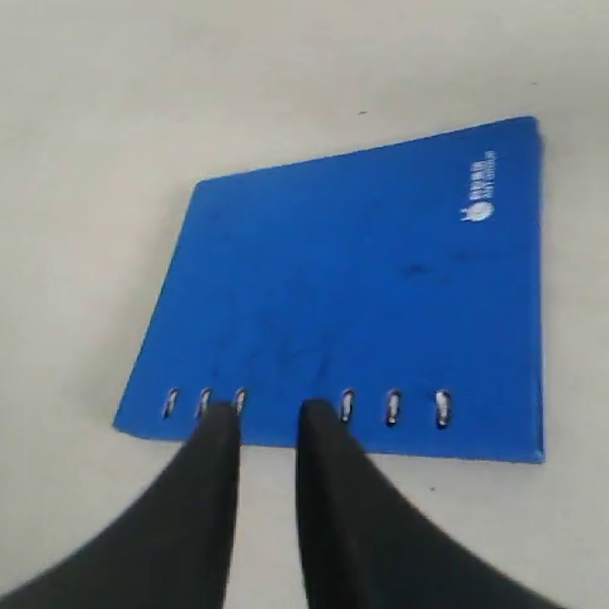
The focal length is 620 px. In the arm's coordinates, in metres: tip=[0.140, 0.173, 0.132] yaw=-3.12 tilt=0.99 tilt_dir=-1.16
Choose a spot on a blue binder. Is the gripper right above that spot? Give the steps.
Blue binder: pixel (366, 279)
Where the gripper would land: (460, 545)
Gap right in the picture ≈ -0.019 m
Gap up in the picture ≈ 0.104 m
Picture right, in the arm's axes = (cos(yaw), sin(yaw)) = (cos(-3.12), sin(-3.12)) = (-1.000, -0.022)
Picture up, in the arm's axes = (-sin(yaw), cos(yaw)) = (0.022, -1.000)
Move = gap right × picture right + gap up × picture up = -0.019 × (-1.000, -0.022) + 0.104 × (0.022, -1.000) = (0.021, -0.104) m
Goal = tip + move = (0.140, 0.173) + (0.021, -0.104) = (0.161, 0.069) m
Length of the move = √(0.021² + (-0.104)²) = 0.106 m
Lined up (within 0.02 m)? 0.106 ≥ 0.02, so no
